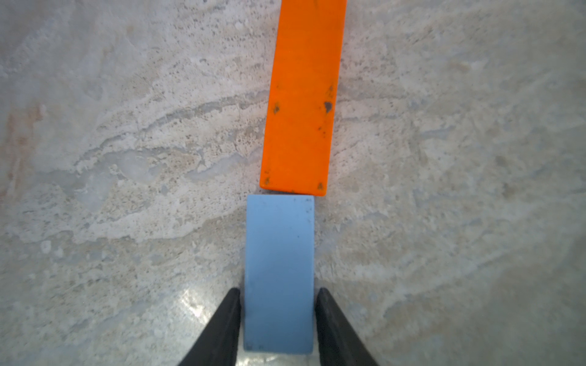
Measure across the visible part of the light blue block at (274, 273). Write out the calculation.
Actual span ≈ 2.8 cm
Edges: (244, 273), (313, 274)
Span in pixels = sqrt((313 - 244)^2 + (274 - 273)^2) = 69 px
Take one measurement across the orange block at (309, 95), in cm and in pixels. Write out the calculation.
Actual span ≈ 2.8 cm
Edges: (270, 91), (335, 98)
Span in pixels = sqrt((335 - 270)^2 + (98 - 91)^2) = 65 px
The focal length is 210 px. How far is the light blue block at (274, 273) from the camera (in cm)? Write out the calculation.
Distance from the camera = focal length * actual span / span in pixels = 210 * 2.8 / 69 = 8.5 cm
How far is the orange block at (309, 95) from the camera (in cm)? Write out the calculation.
Distance from the camera = focal length * actual span / span in pixels = 210 * 2.8 / 65 = 9.0 cm
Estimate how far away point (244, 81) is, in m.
0.104
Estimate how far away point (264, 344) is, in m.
0.083
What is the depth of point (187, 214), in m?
0.101
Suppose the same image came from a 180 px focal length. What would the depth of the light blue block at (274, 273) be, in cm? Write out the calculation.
Distance from the camera = focal length * actual span / span in pixels = 180 * 2.8 / 69 = 7.3 cm
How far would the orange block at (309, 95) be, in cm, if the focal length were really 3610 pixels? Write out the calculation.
Distance from the camera = focal length * actual span / span in pixels = 3610 * 2.8 / 65 = 155.5 cm
